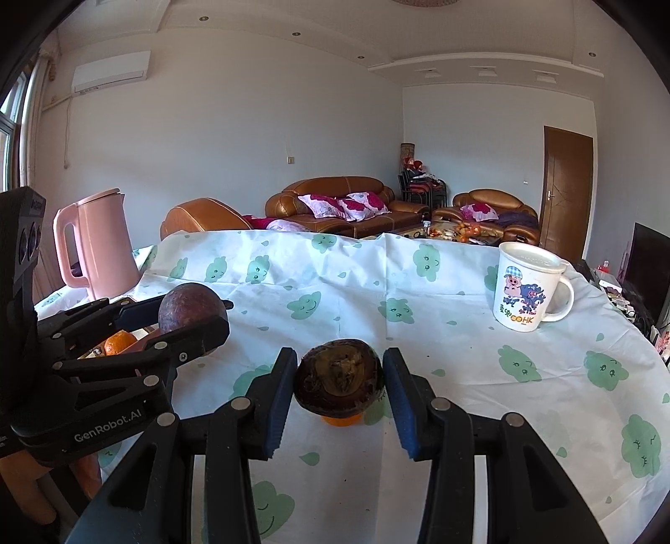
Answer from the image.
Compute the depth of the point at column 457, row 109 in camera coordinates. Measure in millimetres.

3183 mm

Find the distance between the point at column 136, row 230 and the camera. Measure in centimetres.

175.4 cm

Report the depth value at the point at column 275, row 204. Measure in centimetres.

254.7 cm

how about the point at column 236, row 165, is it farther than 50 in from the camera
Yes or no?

Yes

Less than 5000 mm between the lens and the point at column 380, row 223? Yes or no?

Yes

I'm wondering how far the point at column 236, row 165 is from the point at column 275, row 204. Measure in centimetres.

60.7 cm

